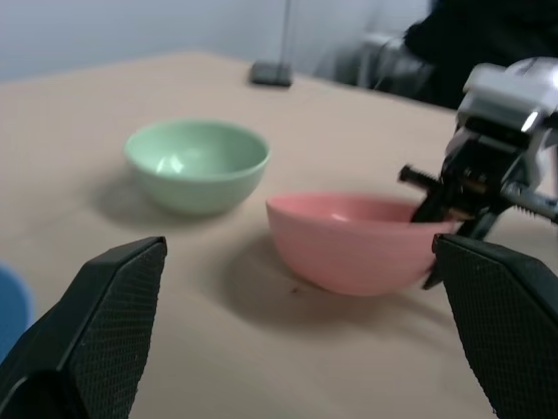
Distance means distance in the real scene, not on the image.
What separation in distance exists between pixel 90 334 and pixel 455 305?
7.9cm

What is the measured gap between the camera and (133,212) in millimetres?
354

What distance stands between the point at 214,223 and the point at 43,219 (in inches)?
5.84

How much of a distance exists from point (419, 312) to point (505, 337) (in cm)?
22.0

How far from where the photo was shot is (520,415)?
0.070 meters

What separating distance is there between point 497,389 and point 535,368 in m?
0.013

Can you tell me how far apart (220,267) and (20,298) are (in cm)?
13.6

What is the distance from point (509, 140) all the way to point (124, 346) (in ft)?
0.815

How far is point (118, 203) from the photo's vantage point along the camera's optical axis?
1.190ft

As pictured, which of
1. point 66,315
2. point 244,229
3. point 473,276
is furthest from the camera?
point 244,229

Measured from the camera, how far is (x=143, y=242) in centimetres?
9.2

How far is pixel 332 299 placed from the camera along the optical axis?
0.934ft

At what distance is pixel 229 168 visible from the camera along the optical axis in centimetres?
41.2

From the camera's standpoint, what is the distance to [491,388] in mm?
79

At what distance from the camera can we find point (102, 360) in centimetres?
6.3

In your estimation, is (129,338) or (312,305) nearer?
(129,338)

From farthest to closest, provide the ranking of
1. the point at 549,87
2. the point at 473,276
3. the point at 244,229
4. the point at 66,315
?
1. the point at 244,229
2. the point at 549,87
3. the point at 473,276
4. the point at 66,315

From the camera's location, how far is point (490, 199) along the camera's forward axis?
0.826 ft

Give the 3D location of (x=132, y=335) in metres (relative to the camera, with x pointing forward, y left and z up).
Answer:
(0.076, 0.029, -0.025)

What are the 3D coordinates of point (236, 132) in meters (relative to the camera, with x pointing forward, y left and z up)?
(0.406, 0.043, 0.079)

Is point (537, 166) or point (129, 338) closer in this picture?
point (129, 338)

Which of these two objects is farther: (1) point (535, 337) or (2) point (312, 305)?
(2) point (312, 305)

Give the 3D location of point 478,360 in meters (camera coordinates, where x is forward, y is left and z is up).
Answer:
(0.083, -0.042, -0.032)
